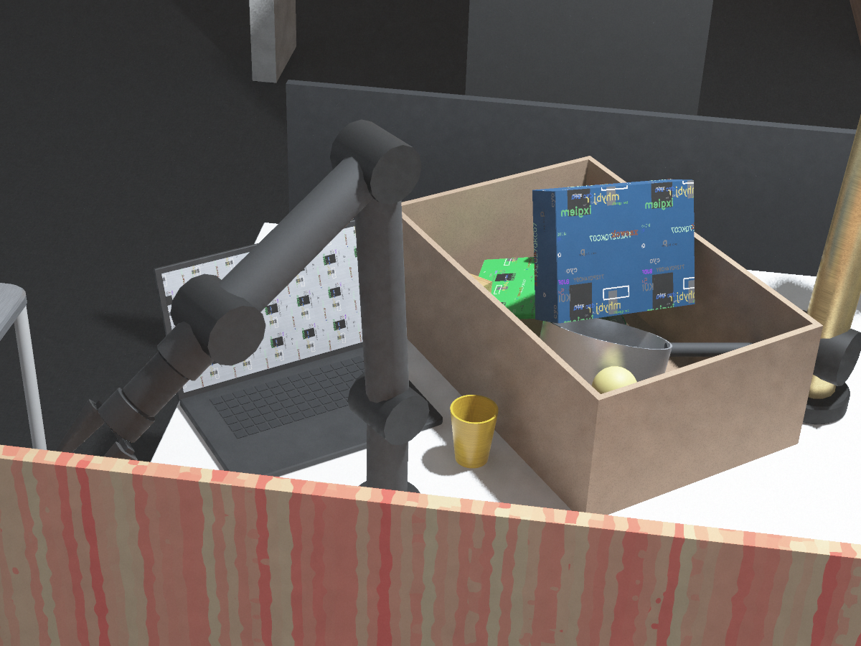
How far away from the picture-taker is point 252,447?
7.354ft

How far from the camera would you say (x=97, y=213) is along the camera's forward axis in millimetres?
4131

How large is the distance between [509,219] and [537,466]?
1.752 feet

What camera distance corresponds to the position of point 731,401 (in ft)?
7.111

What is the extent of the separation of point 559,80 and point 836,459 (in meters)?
1.466

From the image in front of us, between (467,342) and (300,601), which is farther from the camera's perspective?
(467,342)

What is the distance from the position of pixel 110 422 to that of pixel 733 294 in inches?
42.13

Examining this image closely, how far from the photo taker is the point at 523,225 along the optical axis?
102.60 inches

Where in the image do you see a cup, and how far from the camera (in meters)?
(473, 429), 2.183 meters

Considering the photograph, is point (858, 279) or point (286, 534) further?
point (858, 279)

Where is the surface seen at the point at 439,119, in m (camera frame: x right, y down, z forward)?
(0.018, -0.400, 2.936)

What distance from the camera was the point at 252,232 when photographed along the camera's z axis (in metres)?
4.072

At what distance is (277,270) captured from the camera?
67.54 inches

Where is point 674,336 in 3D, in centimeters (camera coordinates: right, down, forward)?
(41.1, 2.2, 251.0)

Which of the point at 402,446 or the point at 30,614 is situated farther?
the point at 402,446

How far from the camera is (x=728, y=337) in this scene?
237.9 cm

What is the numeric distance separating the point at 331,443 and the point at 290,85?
0.954 m

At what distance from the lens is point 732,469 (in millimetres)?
2252
